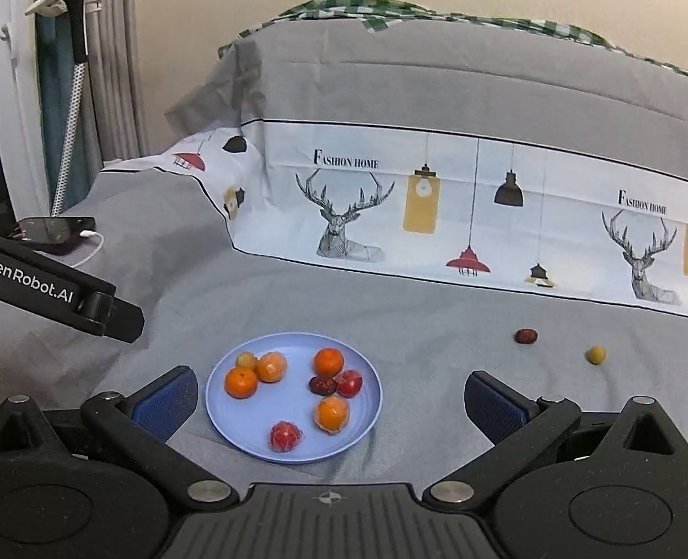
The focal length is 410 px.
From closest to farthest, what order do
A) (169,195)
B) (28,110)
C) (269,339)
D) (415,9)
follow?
1. (269,339)
2. (169,195)
3. (415,9)
4. (28,110)

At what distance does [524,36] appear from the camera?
0.654 m

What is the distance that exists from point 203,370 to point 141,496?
47.1cm

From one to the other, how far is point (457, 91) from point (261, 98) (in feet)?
1.281

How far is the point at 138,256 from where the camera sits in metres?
0.505

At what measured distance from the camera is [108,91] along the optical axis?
903mm

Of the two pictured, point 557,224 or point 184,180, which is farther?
point 557,224

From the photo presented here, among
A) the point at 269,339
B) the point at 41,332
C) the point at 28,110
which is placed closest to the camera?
the point at 41,332

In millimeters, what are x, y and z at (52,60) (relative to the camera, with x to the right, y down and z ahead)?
(-743, -562, 746)

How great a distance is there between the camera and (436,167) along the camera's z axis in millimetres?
755

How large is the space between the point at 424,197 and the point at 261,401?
49.6 cm

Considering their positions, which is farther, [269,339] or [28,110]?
[28,110]

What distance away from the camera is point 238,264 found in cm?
69.7

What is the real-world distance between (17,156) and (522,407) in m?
1.329

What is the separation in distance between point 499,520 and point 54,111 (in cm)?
117.9

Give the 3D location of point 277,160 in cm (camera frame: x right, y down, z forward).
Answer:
(-13.4, -24.0, 80.3)

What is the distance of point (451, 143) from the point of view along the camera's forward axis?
73.7 cm

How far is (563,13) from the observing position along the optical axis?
70.1cm

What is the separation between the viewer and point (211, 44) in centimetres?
93.6

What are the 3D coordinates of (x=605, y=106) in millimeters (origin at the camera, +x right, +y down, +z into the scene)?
(516, -337, 641)

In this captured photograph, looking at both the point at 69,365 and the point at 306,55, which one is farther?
the point at 306,55

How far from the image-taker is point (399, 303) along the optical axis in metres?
0.634

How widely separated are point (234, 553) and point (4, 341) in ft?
1.406
